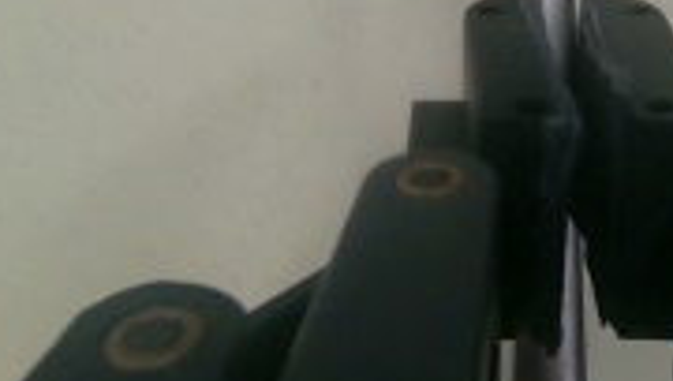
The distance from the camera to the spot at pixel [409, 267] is 6.9 cm.
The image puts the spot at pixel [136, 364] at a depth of 6.5 cm.
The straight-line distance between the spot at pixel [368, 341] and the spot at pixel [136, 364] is 1.7 cm.
